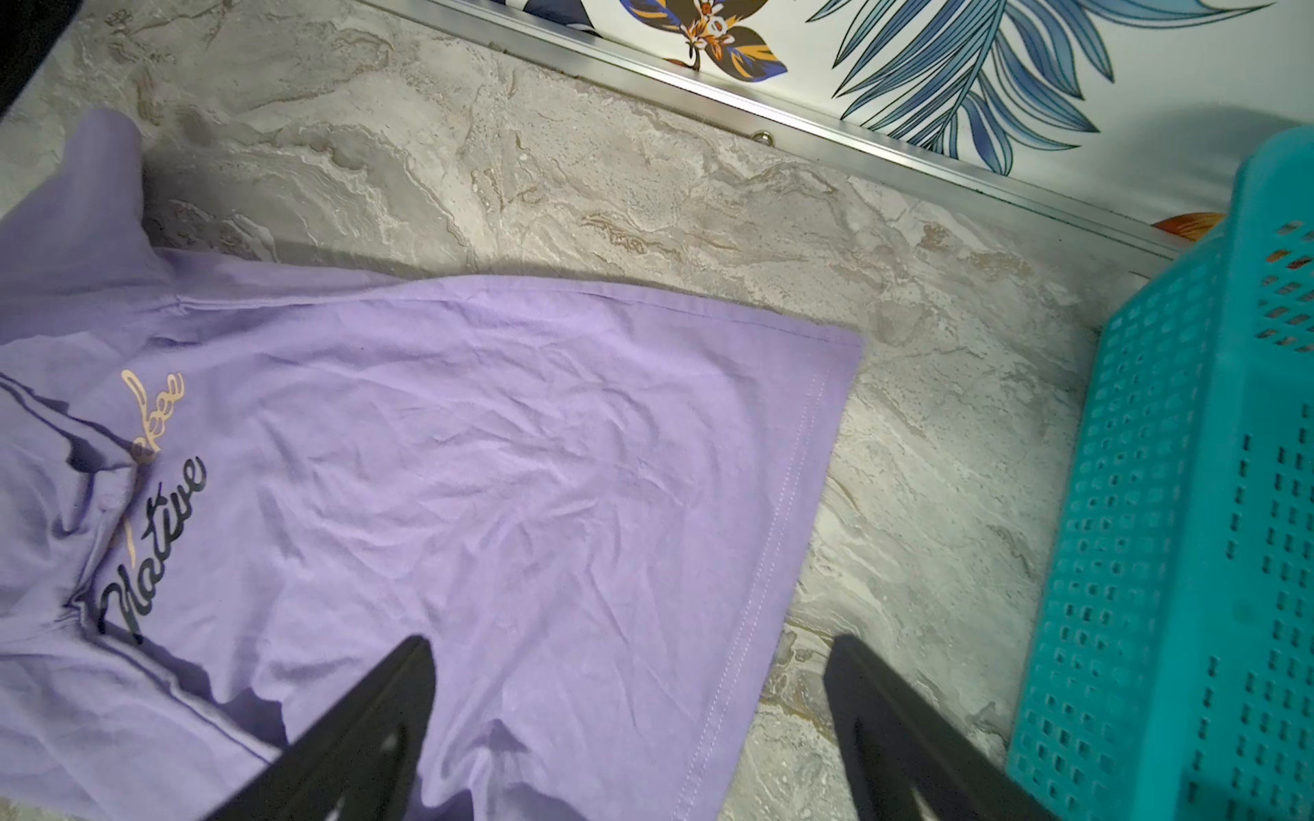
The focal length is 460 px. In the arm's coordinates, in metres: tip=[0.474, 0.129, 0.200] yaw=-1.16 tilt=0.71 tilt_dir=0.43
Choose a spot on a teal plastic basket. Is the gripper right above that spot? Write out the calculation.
Teal plastic basket: at (1165, 711)
Spot straight below the gripper: (644, 573)
Gap right in the image ≈ 0.184 m
Gap up in the image ≈ -0.031 m
Image right, in the arm's axes = (cos(yaw), sin(yaw)) = (cos(-1.16), sin(-1.16)) = (0.399, -0.917)
Image up, in the arm's axes = (-sin(yaw), cos(yaw)) = (0.917, 0.399)
Move = gap right × image right + gap up × image up = 0.184 × (0.399, -0.917) + (-0.031) × (0.917, 0.399) = (0.045, -0.181) m
New position = tip + move = (0.474, 0.129) + (0.045, -0.181) = (0.519, -0.052) m
Distance to move = √(0.045² + (-0.181)²) = 0.187 m
Lined up (within 0.02 m)? 0.187 ≥ 0.02, so no
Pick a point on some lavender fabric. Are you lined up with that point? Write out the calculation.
Lavender fabric: at (317, 463)
Spot straight below the gripper: (644, 573)
Gap right in the image ≈ -0.211 m
Gap up in the image ≈ 0.060 m
Image right, in the arm's axes = (cos(yaw), sin(yaw)) = (cos(-1.16), sin(-1.16)) = (0.399, -0.917)
Image up, in the arm's axes = (-sin(yaw), cos(yaw)) = (0.917, 0.399)
Move = gap right × image right + gap up × image up = -0.211 × (0.399, -0.917) + 0.060 × (0.917, 0.399) = (-0.029, 0.217) m
New position = tip + move = (0.474, 0.129) + (-0.029, 0.217) = (0.445, 0.346) m
Distance to move = √((-0.029)² + 0.217²) = 0.219 m
Lined up (within 0.02 m)? 0.219 ≥ 0.02, so no
